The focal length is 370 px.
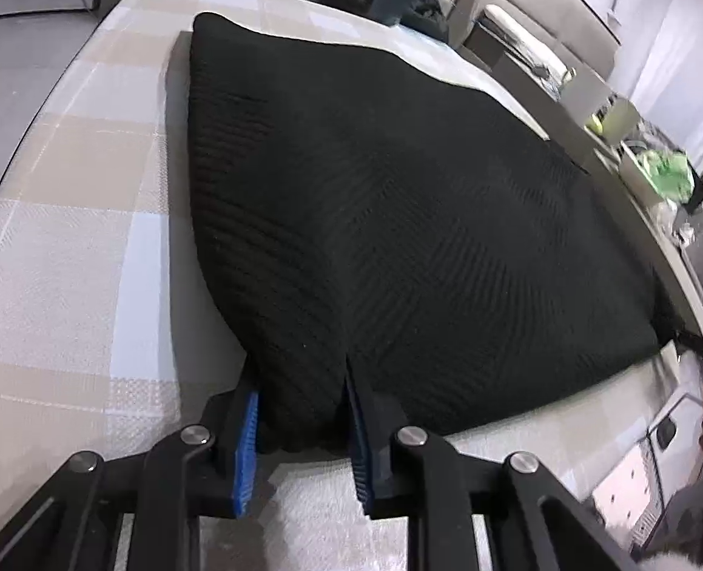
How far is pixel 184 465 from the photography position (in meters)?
0.067

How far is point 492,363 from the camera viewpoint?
0.193 meters

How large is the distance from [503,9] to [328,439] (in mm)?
3136

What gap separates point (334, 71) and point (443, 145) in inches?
4.95

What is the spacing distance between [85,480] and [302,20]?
57.4cm

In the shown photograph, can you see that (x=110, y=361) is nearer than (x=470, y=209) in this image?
Yes

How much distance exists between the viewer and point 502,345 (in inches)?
8.13

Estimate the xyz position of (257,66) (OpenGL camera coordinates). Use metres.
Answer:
(-0.068, 0.169, -0.249)

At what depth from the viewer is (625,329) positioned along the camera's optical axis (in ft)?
0.966

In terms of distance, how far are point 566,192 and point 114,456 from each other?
0.525 metres

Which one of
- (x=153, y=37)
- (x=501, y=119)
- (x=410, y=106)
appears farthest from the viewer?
(x=501, y=119)

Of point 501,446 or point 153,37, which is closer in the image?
point 501,446

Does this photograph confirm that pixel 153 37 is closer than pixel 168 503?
No

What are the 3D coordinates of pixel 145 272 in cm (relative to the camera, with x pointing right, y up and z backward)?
(-8.6, 0.5, -14.1)

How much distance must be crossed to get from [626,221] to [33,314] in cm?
76.6

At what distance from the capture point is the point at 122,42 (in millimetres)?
238

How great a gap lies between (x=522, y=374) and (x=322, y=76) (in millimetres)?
292

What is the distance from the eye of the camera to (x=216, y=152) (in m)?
0.173

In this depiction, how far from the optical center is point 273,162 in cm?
17.7

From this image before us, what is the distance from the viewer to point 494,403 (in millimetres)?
181

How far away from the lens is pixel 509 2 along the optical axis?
207.5 centimetres

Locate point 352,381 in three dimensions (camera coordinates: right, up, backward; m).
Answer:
(0.001, -0.030, -0.115)

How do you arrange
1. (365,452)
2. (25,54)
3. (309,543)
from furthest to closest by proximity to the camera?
(25,54) → (309,543) → (365,452)
